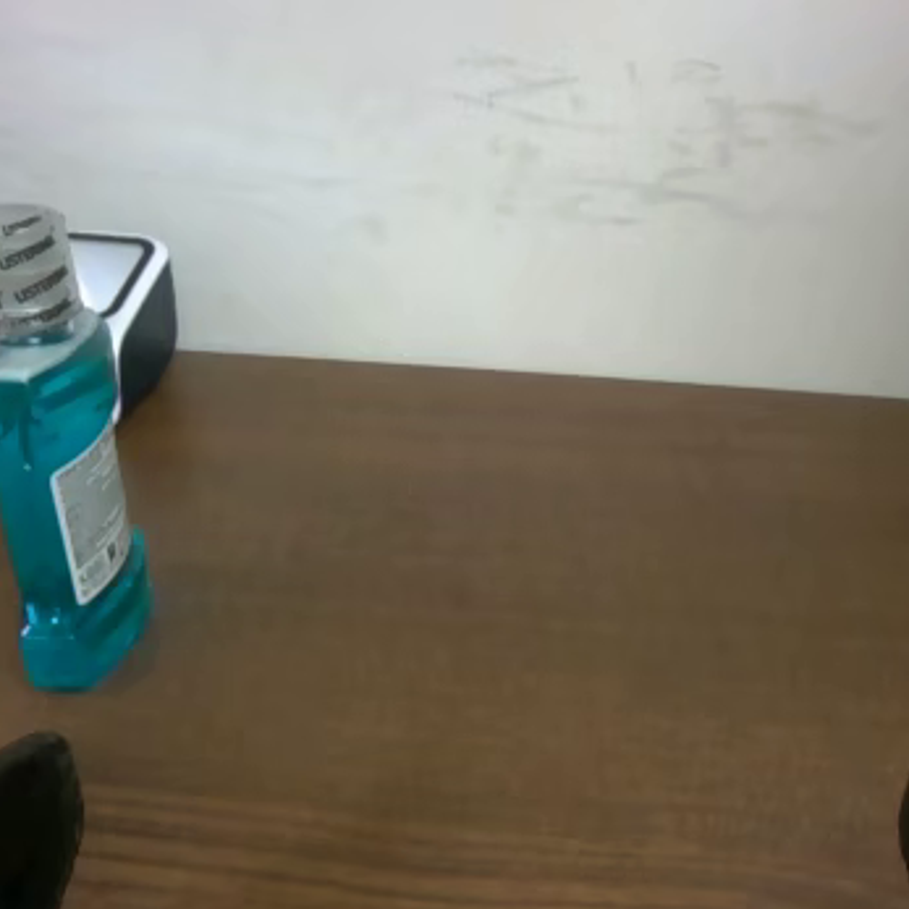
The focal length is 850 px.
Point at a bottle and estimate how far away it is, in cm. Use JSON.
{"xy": [37, 394], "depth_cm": 27.2}
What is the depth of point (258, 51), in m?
0.536
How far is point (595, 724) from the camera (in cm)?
33.1
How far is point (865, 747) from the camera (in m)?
0.330
